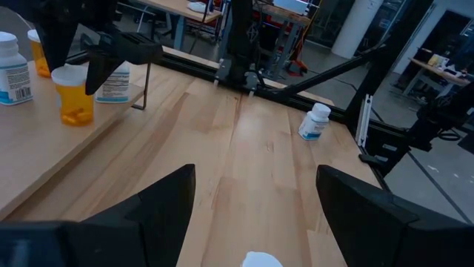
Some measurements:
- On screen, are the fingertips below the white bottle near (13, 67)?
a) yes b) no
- a
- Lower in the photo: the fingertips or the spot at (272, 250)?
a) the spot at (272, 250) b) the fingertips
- a
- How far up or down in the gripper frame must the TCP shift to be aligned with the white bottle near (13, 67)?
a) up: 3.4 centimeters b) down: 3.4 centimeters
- a
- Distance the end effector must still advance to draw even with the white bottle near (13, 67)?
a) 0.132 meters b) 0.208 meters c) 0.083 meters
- b
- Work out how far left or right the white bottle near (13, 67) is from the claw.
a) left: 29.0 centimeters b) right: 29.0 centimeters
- a
